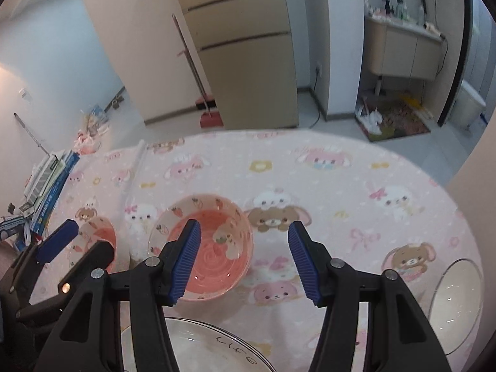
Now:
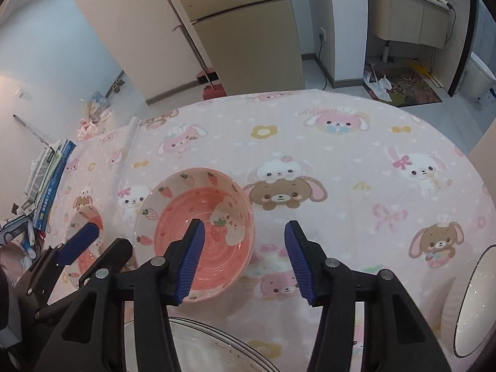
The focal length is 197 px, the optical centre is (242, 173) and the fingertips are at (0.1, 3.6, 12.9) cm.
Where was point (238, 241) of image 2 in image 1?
[237, 255]
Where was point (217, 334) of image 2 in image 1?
[216, 331]
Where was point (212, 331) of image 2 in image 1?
[212, 329]
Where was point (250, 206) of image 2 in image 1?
[250, 226]
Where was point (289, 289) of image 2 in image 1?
[278, 296]
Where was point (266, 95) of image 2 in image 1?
[264, 133]
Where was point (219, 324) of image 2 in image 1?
[216, 327]
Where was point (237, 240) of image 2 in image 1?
[236, 255]
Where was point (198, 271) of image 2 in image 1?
[198, 278]
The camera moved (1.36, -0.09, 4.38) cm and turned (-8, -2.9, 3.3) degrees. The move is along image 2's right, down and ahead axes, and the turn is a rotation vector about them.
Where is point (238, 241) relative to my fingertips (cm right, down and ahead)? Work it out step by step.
In image 1: (237, 255)
Lens distortion: too large to triangulate
Depth by eye ~ 18.9 cm
Right of the camera ~ -0.3 cm
Down from the camera ~ 6.7 cm
Offset = (right, down, depth) - fingertips = (-0.3, 6.7, 18.9) - (0.1, 3.6, 12.9) = (-0.4, 3.1, 6.0) cm
Between the fingers? no
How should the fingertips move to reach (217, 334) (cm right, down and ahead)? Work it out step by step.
In image 1: (216, 331)
Lens distortion: large, but it mostly cancels out here
Without the rotation = (216, 331) rotated by (8, 2.9, -3.3) degrees = (236, 290)
Shift in y = 290 - 334 = -44 px
Pixels from centre = 290 - 173 = 117 px
Depth = (focal length * move down - pixels from centre * move ahead) / shift = (197 * (-0.09) - 117 * 4.38) / (-44) = (-17.73 - 512.46) / (-44) = -530.19 / (-44) = 12.0 cm
Right of the camera ~ -2.0 cm
Down from the camera ~ 13.1 cm
Offset = (right, down, depth) - fingertips = (-2.0, 13.1, 12.0) - (0.1, 3.6, 12.9) = (-2.1, 9.5, -0.9) cm
Between the fingers? no
